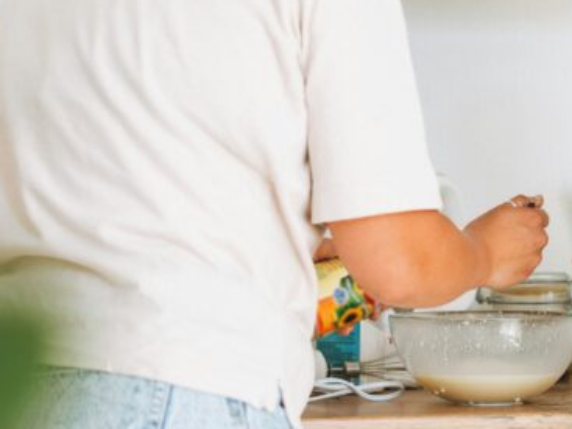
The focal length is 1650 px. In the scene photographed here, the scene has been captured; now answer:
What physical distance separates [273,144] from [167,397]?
0.60 ft

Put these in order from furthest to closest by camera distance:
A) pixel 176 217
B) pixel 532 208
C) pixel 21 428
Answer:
pixel 532 208 > pixel 176 217 > pixel 21 428

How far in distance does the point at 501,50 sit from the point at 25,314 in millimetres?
1999

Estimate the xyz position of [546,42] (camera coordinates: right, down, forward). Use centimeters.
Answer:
(35, -23, 223)

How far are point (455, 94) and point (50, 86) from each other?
3.81ft

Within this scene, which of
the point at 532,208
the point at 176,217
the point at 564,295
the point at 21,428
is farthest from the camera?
the point at 564,295

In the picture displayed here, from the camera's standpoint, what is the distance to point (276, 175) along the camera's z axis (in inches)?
44.8

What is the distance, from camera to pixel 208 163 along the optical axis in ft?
3.65

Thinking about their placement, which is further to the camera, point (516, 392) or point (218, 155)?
point (516, 392)

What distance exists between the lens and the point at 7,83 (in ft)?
3.84

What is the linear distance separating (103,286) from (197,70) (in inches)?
6.0

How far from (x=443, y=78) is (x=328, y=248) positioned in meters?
0.74

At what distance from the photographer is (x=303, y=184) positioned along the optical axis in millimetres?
1158

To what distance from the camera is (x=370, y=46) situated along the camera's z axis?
3.76ft

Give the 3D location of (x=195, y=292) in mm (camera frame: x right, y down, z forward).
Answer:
(-58, 51, 1099)

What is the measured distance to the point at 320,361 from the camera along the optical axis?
6.19ft

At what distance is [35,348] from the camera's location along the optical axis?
27 centimetres

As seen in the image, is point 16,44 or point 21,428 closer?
point 21,428

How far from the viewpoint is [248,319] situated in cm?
112

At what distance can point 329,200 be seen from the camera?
3.78ft

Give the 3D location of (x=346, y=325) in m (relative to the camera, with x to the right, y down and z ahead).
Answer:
(0.07, 0.12, 1.78)

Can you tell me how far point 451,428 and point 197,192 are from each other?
605 mm
